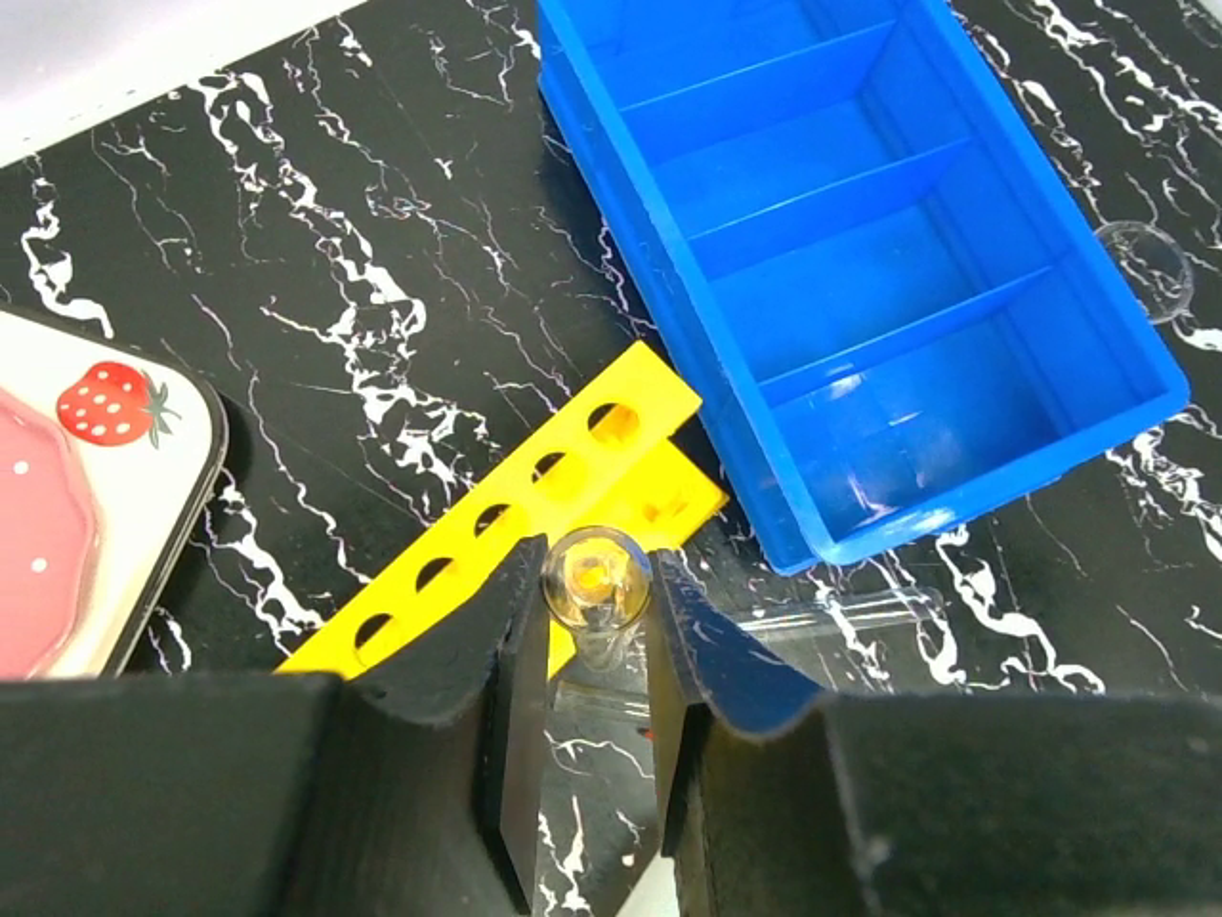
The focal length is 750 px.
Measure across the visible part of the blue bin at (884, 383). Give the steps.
True size ~ 20.6 cm
Edges: (652, 310), (1025, 130)
Size in the image = sqrt((1025 - 652)**2 + (310 - 130)**2) = 414 px
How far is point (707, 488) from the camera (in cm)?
38.7
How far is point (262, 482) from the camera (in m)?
0.389
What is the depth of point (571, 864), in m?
0.352
